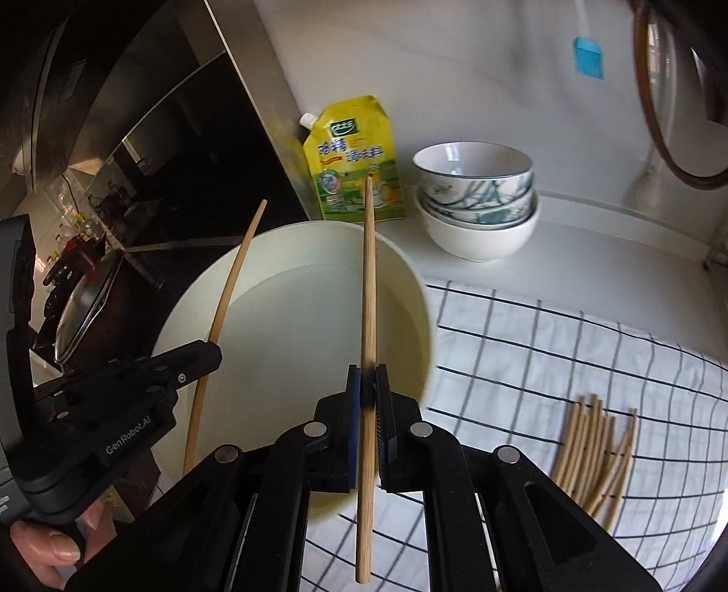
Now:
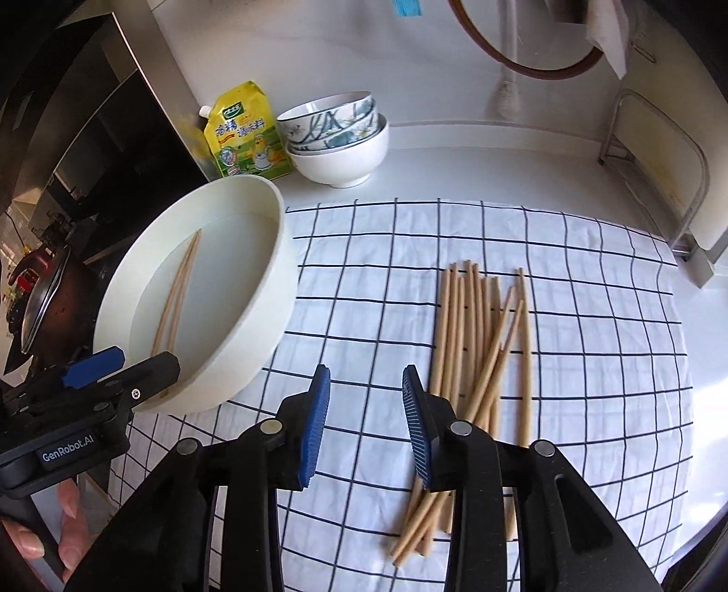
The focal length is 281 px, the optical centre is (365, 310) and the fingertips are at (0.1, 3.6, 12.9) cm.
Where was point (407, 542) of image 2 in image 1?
out of view
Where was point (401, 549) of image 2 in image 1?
out of view
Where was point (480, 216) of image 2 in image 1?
[616, 343]
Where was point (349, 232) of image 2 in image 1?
[483, 333]
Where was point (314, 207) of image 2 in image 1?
[442, 286]
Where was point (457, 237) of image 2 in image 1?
[590, 364]
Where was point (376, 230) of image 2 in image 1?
[513, 338]
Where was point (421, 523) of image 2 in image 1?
out of view
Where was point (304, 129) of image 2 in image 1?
[456, 193]
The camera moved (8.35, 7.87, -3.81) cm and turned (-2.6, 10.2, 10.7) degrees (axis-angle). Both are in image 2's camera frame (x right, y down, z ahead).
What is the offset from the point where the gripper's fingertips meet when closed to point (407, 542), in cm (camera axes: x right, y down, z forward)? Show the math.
Match in image 1: out of view, so can't triangulate
Depth ≈ 14.7 cm
Right of the camera ≈ 3.0 cm
Down from the camera ≈ 16.5 cm
From the fingertips = (right, down, depth) − fingertips = (3.0, 16.5, 14.7) − (0.1, 3.6, 12.9) = (2.9, 12.9, 1.8) cm
Between the fingers? no
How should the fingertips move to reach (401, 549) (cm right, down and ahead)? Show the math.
Match in image 1: out of view, so can't triangulate
Depth ≈ 14.4 cm
Right of the camera ≈ 2.6 cm
Down from the camera ≈ 17.0 cm
From the fingertips = (right, down, depth) − fingertips = (2.6, 17.0, 14.4) − (0.1, 3.6, 12.9) = (2.5, 13.4, 1.5) cm
Between the fingers? no
